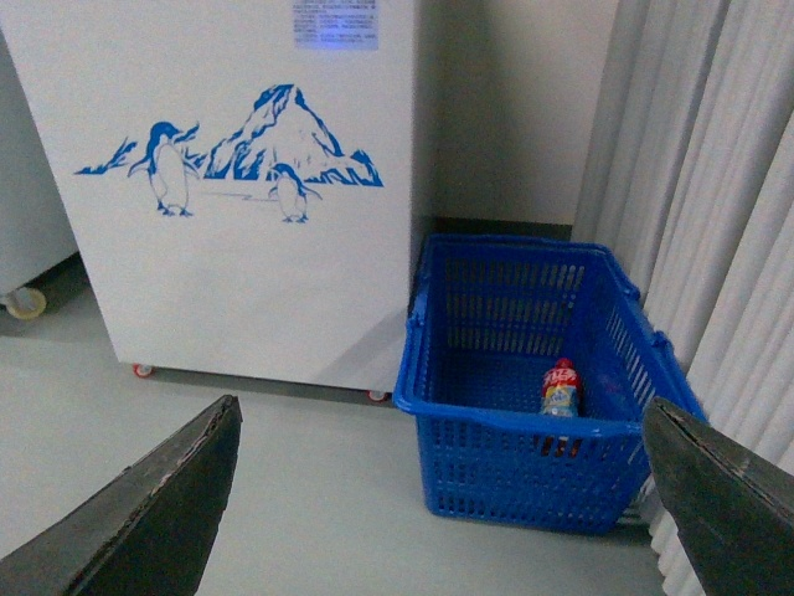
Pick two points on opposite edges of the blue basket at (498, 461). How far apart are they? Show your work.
Actual size ≈ 32.9 cm
Edge pixels: (400, 365), (698, 403)
Size in the image = √((698 − 400)² + (403 − 365)²) = 300 px
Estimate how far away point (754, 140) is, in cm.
44.9
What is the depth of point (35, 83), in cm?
63.6
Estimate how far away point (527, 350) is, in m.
0.962
